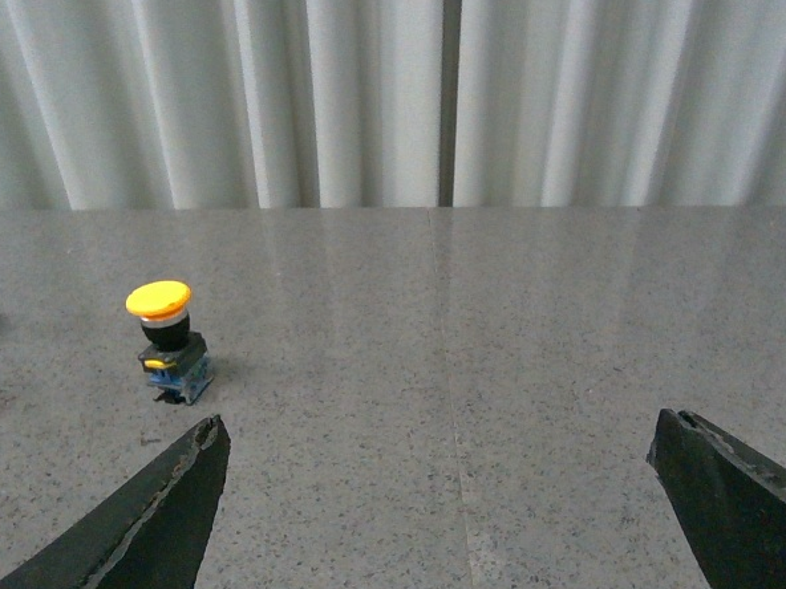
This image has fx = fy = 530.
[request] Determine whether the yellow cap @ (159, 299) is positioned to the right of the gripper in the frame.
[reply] no
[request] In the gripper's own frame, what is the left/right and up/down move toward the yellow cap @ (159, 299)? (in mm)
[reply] Move 147 mm left and 87 mm down.
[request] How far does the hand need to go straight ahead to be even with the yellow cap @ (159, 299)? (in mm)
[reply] 210 mm along the approach axis.
